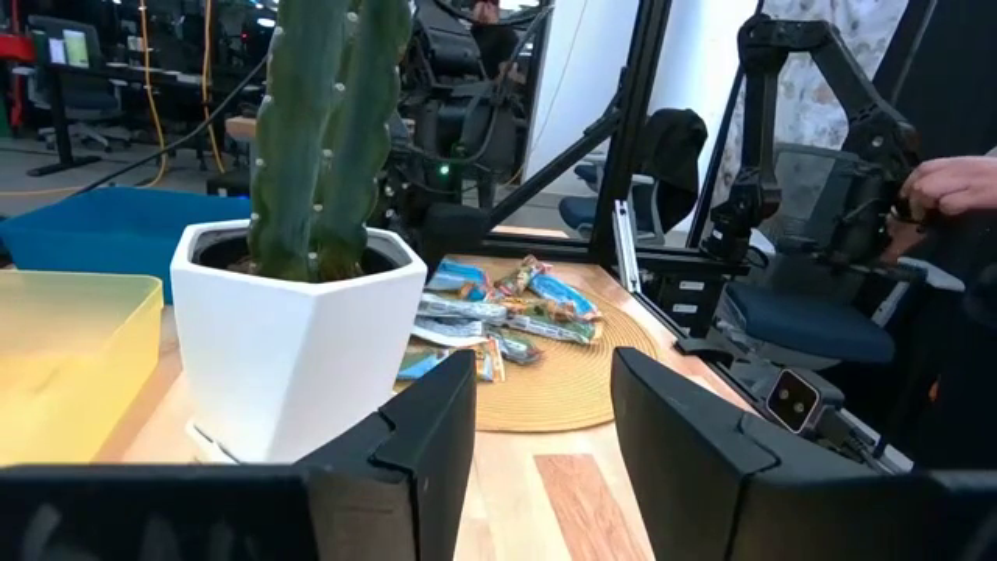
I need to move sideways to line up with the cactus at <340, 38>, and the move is 0.089 m left.
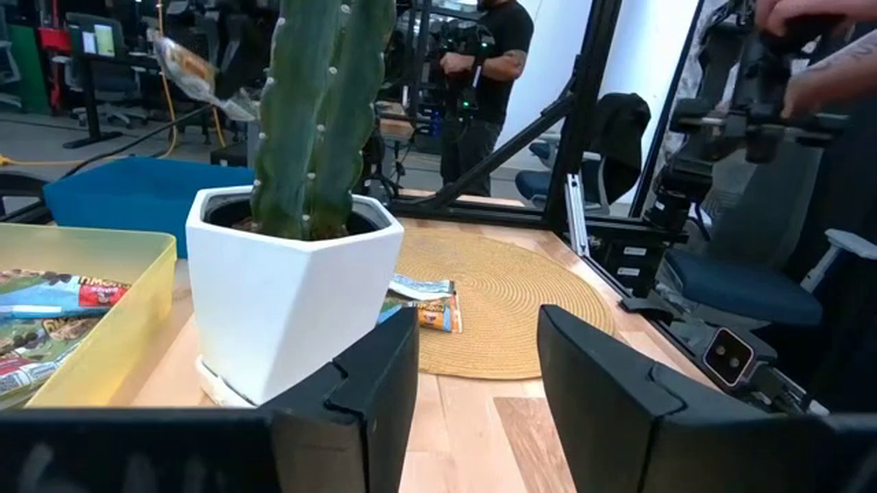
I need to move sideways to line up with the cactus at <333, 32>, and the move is 0.071 m left.
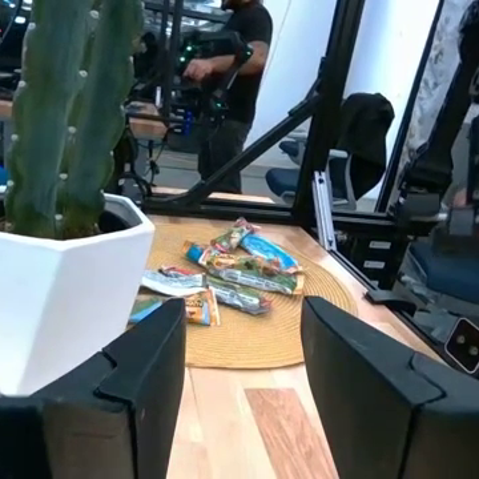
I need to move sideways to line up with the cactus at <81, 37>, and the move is 0.082 m left.
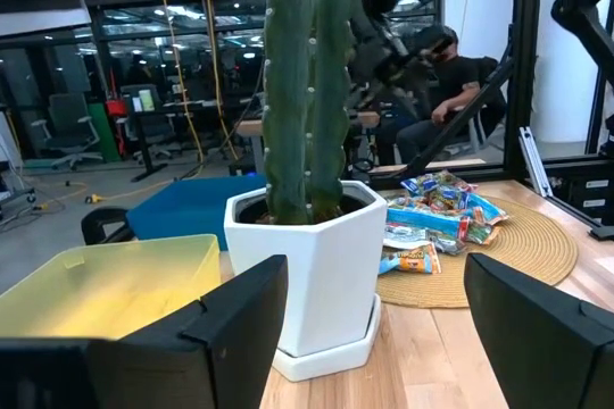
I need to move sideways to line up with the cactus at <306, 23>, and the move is 0.038 m left.
